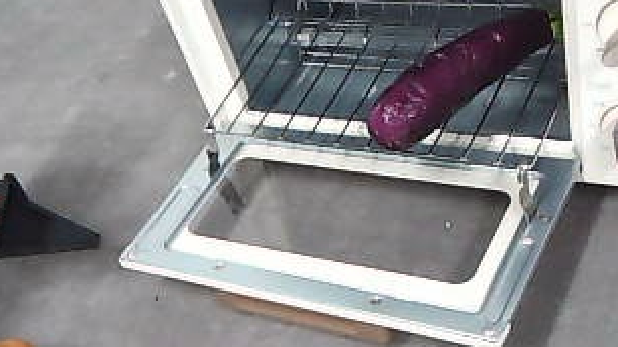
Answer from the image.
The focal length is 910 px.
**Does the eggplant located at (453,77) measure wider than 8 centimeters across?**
no

